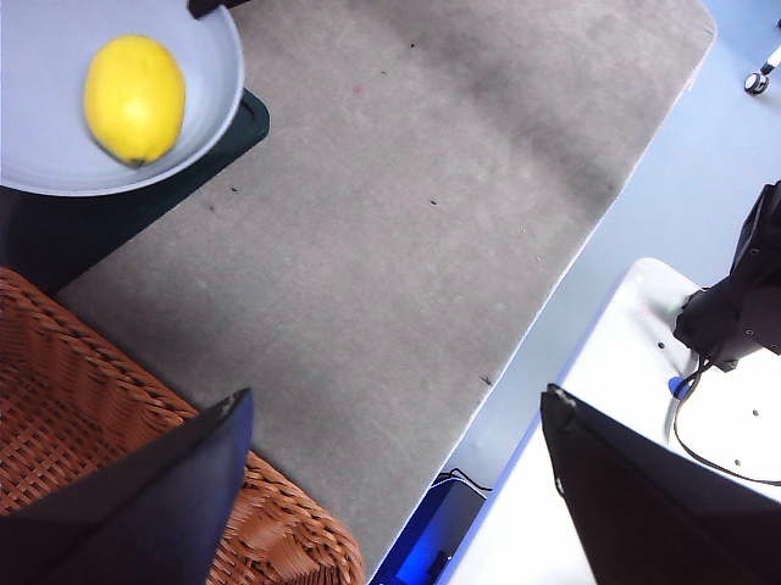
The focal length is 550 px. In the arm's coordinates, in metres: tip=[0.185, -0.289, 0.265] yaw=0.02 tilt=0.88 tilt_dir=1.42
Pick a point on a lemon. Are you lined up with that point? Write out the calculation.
Lemon: pixel (134, 81)
Where the gripper would land if it went straight down: (326, 514)
Offset right in the picture ≈ -0.149 m
Offset up in the picture ≈ 0.270 m
Picture right, in the arm's axes = (cos(yaw), sin(yaw)) = (cos(0.02), sin(0.02)) = (1.000, 0.020)
Picture up, in the arm's axes = (-sin(yaw), cos(yaw)) = (-0.020, 1.000)
Move = offset right × picture right + offset up × picture up = -0.149 × (1.000, 0.020) + 0.270 × (-0.020, 1.000) = (-0.154, 0.267) m
New position = tip + move = (0.185, -0.289) + (-0.154, 0.267) = (0.031, -0.022) m
Distance to move = √((-0.154)² + 0.267²) = 0.308 m
Lined up (within 0.02 m)? 0.308 ≥ 0.02, so no
